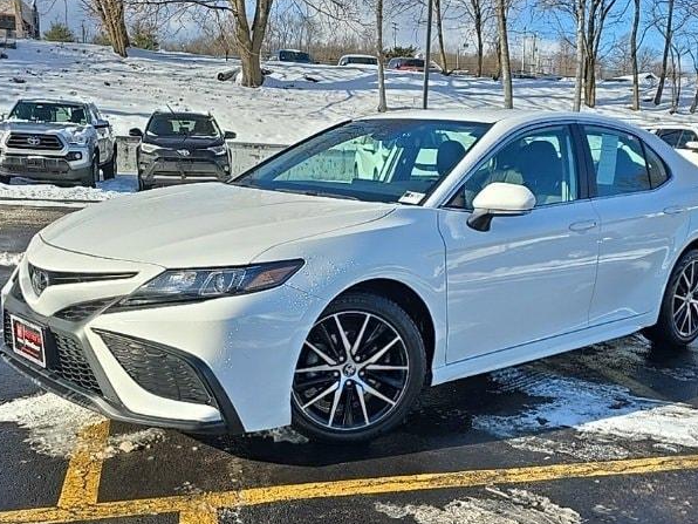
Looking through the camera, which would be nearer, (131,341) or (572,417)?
(131,341)

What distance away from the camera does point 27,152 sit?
16.2m

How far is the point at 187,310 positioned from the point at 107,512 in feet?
2.73

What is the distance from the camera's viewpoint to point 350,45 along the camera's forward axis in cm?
7113

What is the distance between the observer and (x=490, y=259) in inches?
167

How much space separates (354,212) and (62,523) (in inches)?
71.9

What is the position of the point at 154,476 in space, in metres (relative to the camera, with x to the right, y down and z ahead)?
(-0.82, 0.90, 3.59)

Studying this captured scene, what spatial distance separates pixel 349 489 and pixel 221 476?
55cm

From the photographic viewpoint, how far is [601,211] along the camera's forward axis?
4.93 m

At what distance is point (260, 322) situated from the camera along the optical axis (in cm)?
345

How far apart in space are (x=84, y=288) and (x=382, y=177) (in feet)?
5.44

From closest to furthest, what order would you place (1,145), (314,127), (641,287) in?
1. (641,287)
2. (1,145)
3. (314,127)

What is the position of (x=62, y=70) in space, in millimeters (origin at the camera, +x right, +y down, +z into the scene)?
(-11561, -7670, 36206)

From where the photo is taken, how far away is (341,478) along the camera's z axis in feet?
11.8

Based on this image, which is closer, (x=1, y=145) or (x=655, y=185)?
(x=655, y=185)

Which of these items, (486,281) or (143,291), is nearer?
(143,291)

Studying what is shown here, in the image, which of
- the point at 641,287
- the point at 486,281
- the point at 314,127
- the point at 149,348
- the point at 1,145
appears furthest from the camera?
the point at 314,127

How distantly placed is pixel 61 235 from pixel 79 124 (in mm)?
14065

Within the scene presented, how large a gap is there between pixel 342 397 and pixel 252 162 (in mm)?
17956

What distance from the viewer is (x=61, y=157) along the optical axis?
16.2 m

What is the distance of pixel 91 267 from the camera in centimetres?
361

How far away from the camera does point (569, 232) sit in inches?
185

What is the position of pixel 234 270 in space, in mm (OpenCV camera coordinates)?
(-455, 36, 3471)
